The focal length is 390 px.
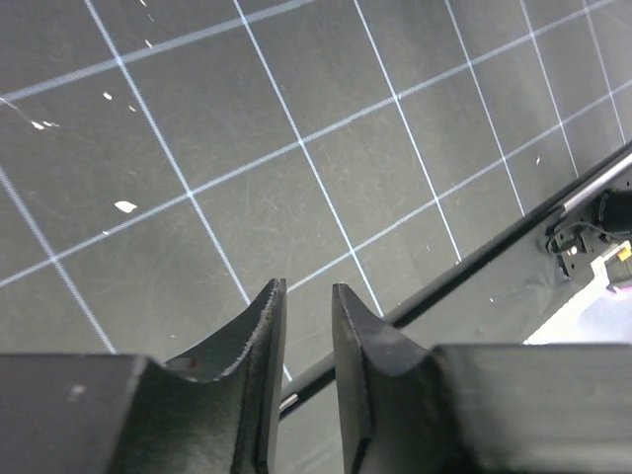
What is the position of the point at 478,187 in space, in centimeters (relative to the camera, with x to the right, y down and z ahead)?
(17.3, -5.6, 41.4)

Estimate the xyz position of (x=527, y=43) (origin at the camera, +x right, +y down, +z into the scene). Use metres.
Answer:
(0.241, -0.223, 0.437)

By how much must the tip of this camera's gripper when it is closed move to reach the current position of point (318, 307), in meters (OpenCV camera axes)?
(0.005, 0.043, 0.197)

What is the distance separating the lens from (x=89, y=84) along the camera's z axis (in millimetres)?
275

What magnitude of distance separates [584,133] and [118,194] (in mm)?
526

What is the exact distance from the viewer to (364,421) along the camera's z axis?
2.75 inches

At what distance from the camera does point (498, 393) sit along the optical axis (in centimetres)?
3.2

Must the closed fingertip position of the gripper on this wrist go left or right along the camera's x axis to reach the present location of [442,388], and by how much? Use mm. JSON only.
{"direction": "right", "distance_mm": 16}

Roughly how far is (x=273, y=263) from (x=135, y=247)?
10.7 cm

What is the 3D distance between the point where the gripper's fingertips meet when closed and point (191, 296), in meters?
0.185

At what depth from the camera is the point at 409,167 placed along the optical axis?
38.0 centimetres

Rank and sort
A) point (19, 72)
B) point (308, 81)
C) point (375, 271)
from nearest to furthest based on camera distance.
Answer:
point (19, 72) → point (308, 81) → point (375, 271)

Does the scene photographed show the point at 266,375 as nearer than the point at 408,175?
Yes

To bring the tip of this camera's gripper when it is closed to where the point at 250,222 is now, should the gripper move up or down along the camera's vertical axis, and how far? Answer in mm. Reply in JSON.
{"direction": "up", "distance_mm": 32}

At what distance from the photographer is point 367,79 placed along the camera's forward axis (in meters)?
0.360

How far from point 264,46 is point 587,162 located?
419 millimetres

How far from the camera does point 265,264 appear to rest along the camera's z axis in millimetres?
327

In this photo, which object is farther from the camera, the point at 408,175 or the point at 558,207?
the point at 558,207

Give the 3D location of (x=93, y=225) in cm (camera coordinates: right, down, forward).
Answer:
(-16.2, -1.0, 27.8)

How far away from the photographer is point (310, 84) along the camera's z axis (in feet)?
1.111

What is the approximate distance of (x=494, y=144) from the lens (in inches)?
16.57

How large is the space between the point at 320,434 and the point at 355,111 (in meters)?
0.296

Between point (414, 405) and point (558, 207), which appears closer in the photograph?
point (414, 405)

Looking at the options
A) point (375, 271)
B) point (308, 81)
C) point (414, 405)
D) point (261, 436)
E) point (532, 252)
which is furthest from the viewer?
point (532, 252)

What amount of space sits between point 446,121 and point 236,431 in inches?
15.59

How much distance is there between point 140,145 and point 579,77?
19.97 inches

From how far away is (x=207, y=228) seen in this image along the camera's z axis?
1.012 feet
